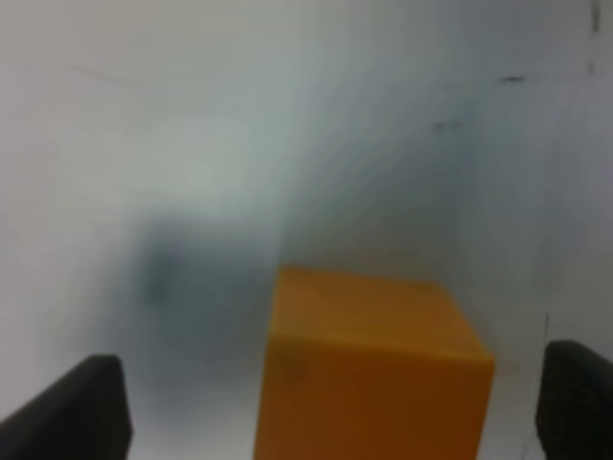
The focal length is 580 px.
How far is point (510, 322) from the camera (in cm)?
12.9
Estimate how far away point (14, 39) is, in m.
0.118
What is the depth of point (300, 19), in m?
0.118
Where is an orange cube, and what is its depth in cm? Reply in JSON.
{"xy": [369, 374], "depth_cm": 9.3}
